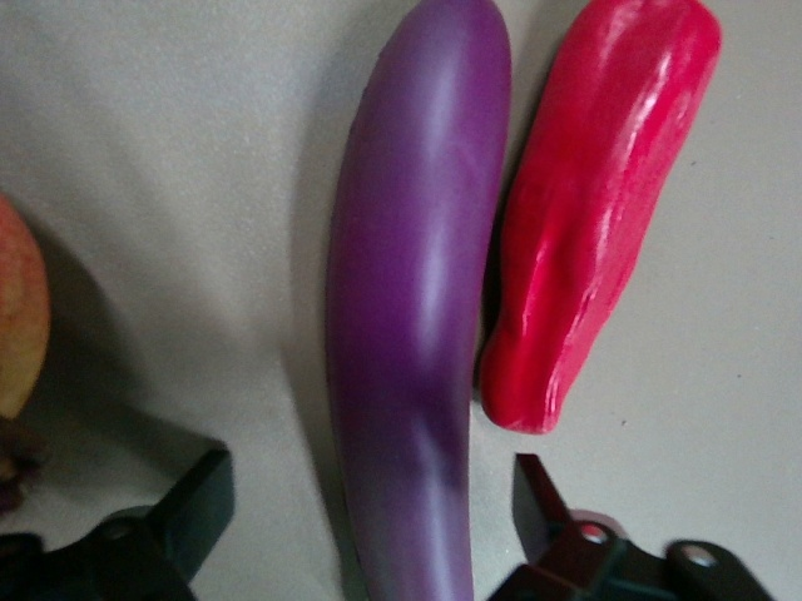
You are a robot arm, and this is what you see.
Measure the sideways offset of the purple eggplant located at <424, 153> from the jaws. In centimetres, please. Tell me briefly.
Should be 1.5 centimetres right.
How far should the fingers shift up or down, in the wrist frame, to be in line with the purple eggplant located at <424, 153>? In centimetres, please. Tell me briefly.
Move 10.0 centimetres up.
